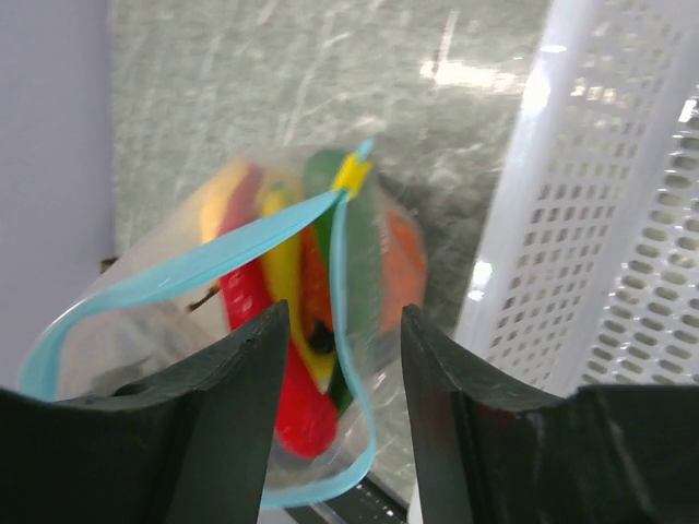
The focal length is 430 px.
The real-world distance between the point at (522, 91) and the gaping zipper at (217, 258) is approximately 21 centimetres.
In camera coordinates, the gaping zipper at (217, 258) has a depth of 15 centimetres.
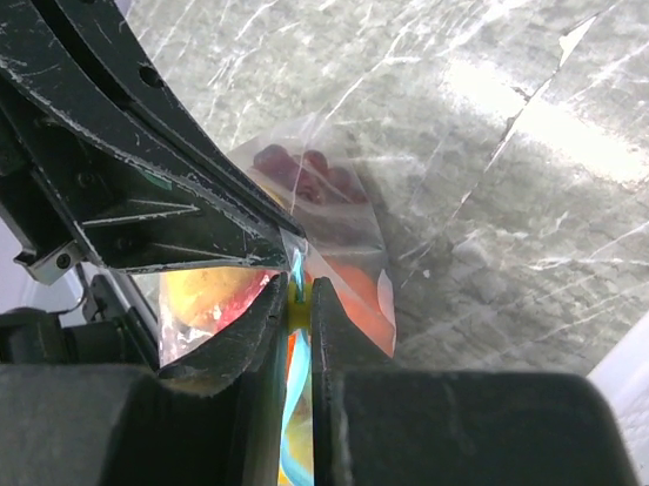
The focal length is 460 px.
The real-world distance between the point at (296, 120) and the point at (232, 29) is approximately 14 centimetres.
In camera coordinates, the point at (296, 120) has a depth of 38 centimetres.
